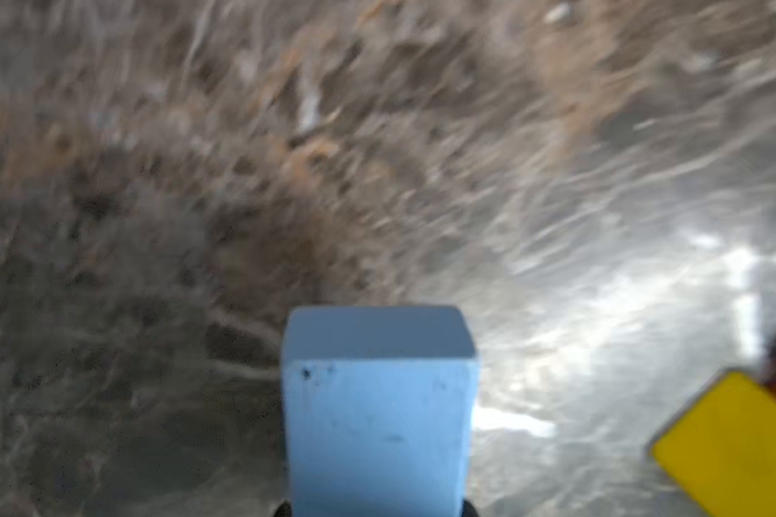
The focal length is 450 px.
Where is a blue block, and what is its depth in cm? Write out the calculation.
Pixel: (377, 366)
Endpoints: (289, 469), (466, 469)
Size in pixels = 466 - 289 = 177 px
Physical size ~ 2.7 cm
Depth = focal length * physical size / size in pixels = 450 * 2.7 / 177 = 6.9 cm
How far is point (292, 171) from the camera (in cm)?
9.2
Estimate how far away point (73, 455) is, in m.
0.103
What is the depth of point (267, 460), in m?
0.107
